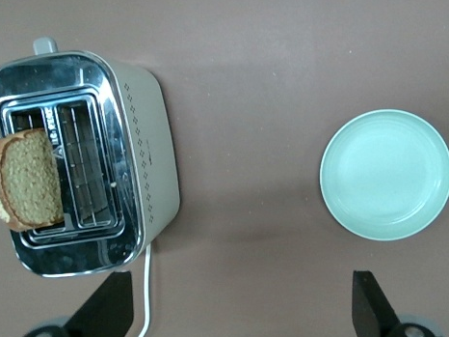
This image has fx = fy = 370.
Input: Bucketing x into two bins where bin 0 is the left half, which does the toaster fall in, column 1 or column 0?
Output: column 0
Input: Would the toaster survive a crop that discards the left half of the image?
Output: no
